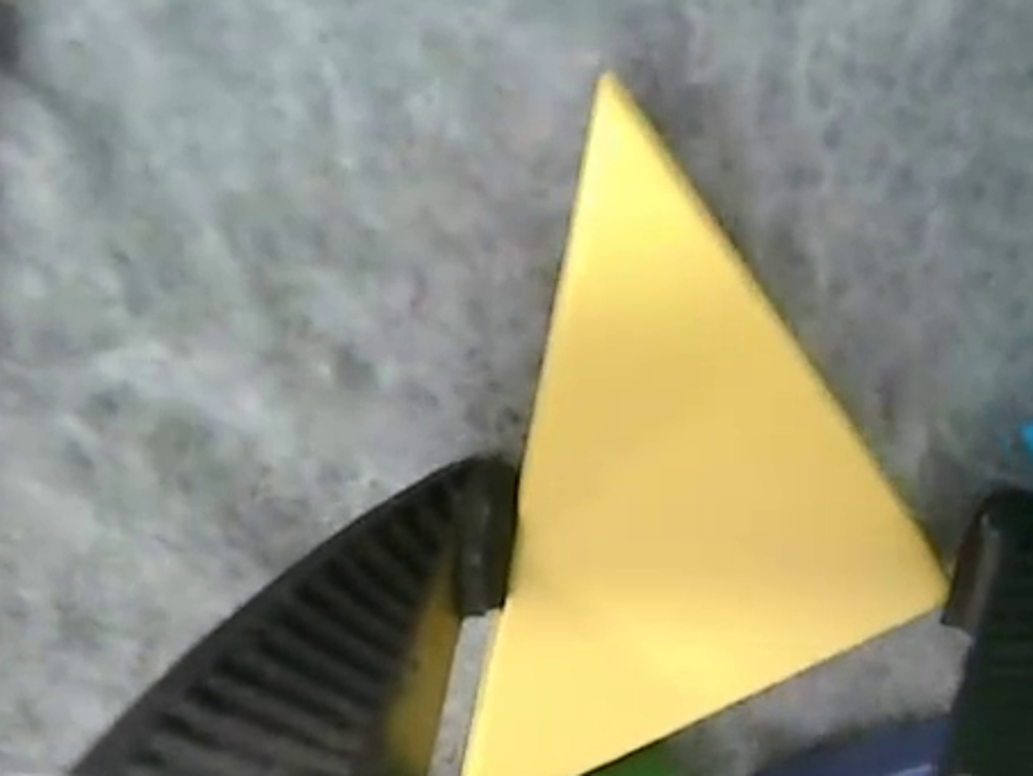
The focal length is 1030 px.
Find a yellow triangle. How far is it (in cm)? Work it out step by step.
Location: (719, 539)
Endpoints: (527, 446), (911, 522)
Size in the image = sqrt((911 - 527)**2 + (522 - 446)**2) = 391 px
Actual size ~ 4.2 cm
Depth = focal length * actual size / size in the image = 1030 * 4.2 / 391 = 11.1 cm
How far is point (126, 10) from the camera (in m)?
0.094
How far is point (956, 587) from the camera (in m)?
0.107
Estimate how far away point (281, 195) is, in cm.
10.2
